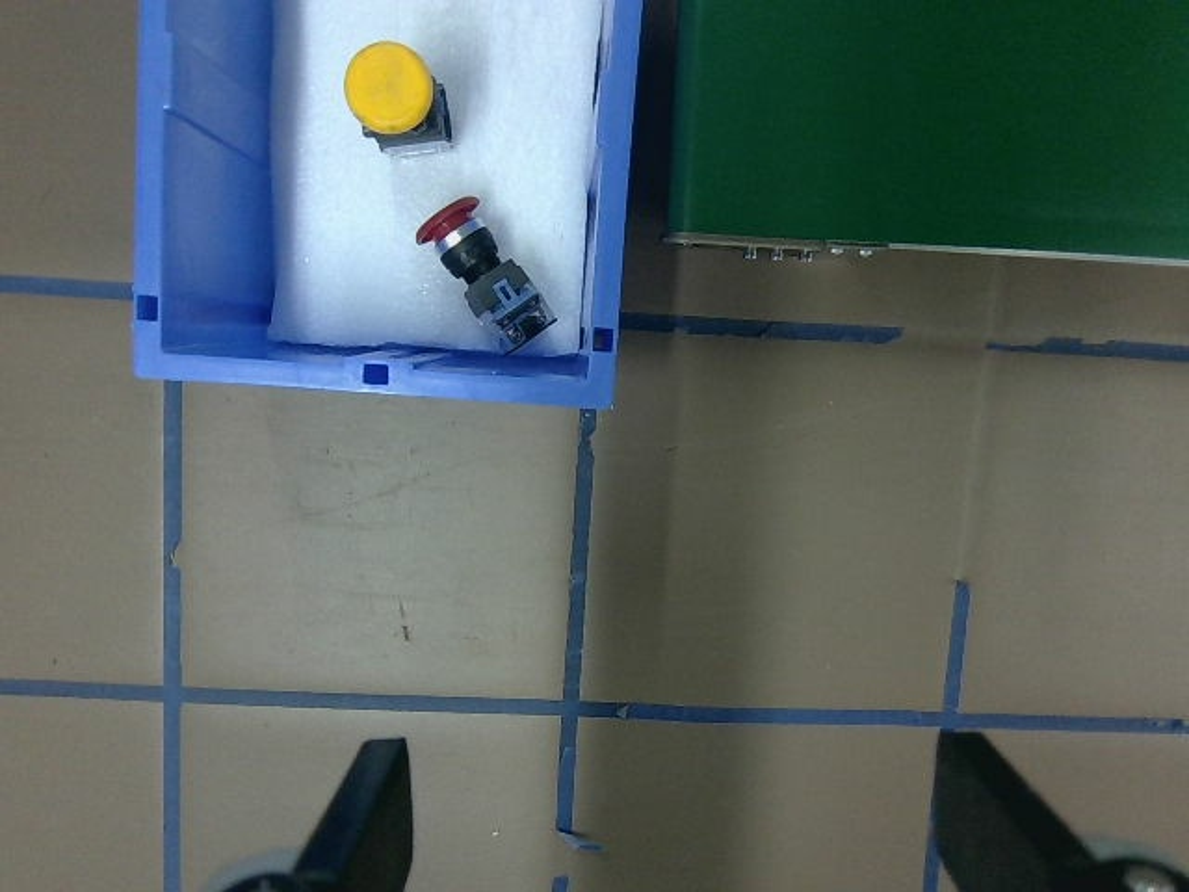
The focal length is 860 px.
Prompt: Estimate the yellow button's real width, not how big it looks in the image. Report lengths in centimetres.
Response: roughly 3.8 cm

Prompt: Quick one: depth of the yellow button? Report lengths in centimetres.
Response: roughly 37.8 cm

